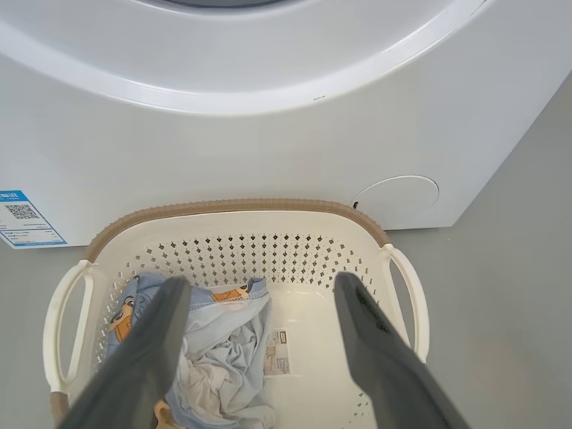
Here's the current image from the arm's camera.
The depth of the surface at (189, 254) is 38.7 centimeters.
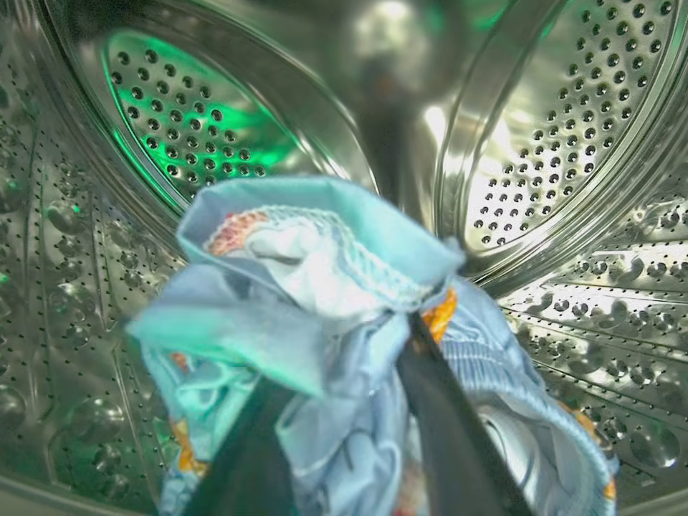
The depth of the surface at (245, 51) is 23.5 centimeters.
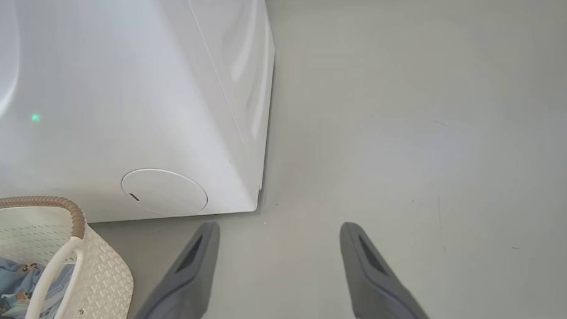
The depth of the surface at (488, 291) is 29.9 centimeters.
